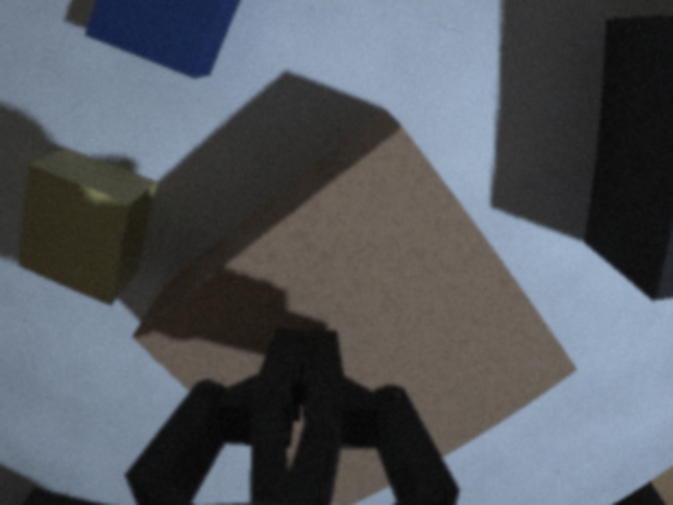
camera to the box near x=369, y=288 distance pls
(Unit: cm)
Around 14.3cm

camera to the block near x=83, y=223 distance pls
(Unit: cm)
Around 14.7cm

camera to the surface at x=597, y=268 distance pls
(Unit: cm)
Around 18.6cm

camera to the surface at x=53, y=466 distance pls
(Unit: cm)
Around 23.3cm

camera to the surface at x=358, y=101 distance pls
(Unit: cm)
Around 16.0cm

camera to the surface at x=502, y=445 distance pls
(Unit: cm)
Around 22.4cm

